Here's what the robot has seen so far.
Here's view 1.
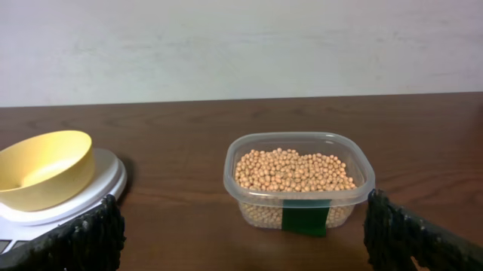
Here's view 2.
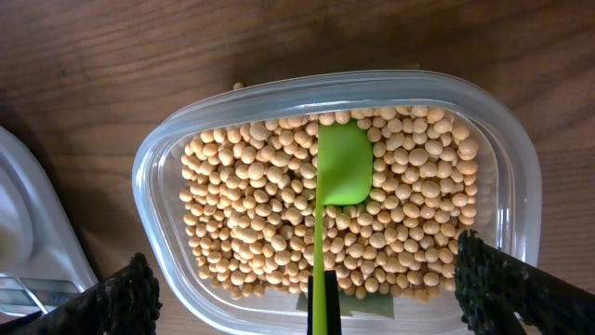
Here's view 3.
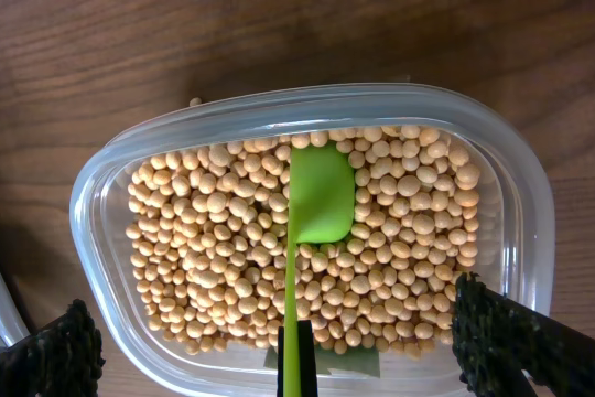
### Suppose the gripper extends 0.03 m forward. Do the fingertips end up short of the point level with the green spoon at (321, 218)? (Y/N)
Y

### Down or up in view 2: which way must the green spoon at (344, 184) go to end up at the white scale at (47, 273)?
down

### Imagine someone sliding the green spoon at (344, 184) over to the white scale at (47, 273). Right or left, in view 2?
left

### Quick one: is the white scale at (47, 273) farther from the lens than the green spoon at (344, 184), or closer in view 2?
farther

